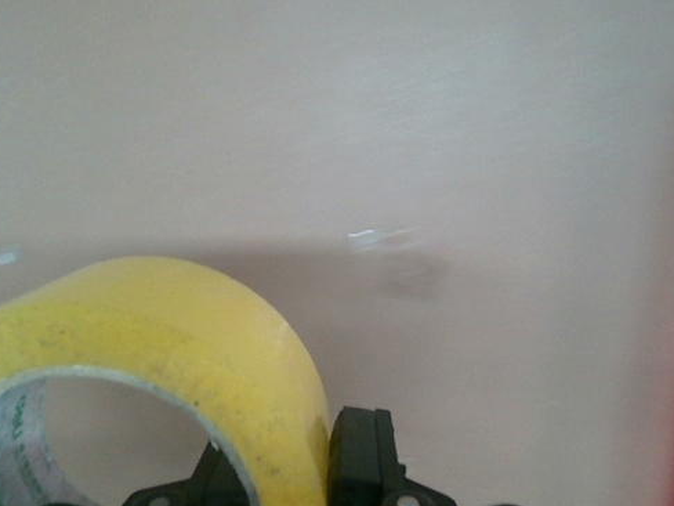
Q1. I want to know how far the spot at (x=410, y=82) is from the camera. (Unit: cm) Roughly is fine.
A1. 27 centimetres

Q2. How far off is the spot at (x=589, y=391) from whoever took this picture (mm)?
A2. 293 millimetres

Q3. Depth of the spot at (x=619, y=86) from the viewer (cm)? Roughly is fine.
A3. 27 centimetres

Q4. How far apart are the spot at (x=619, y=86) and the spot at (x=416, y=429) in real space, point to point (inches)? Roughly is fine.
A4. 8 inches

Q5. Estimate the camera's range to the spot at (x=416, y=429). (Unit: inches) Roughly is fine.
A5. 12 inches

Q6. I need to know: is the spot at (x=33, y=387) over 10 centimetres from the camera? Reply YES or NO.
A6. YES

